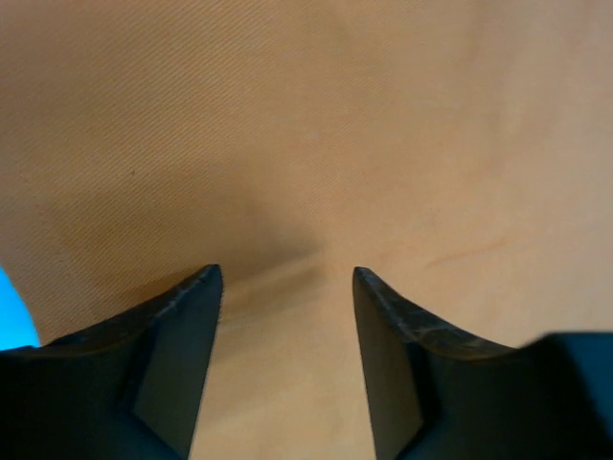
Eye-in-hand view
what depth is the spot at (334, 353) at 20.8 cm
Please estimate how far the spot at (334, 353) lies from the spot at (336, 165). 10.8 cm
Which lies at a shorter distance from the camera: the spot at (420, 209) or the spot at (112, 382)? the spot at (112, 382)
